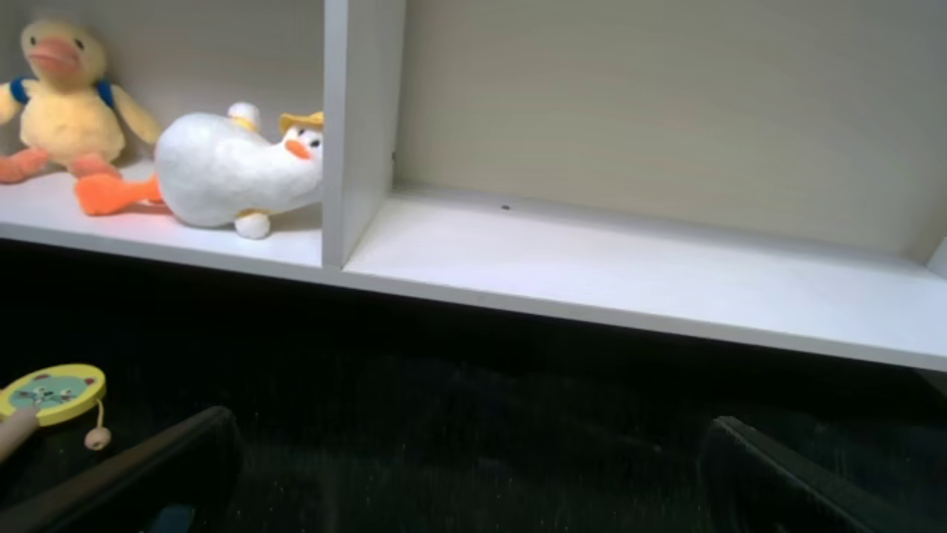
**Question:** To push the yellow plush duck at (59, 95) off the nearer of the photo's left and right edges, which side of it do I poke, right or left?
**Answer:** Right

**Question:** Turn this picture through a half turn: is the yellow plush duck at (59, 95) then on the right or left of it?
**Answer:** Right

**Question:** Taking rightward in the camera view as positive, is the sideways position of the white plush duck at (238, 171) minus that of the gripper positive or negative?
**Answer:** Negative

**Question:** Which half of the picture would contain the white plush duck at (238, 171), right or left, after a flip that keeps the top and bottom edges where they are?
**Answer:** Right

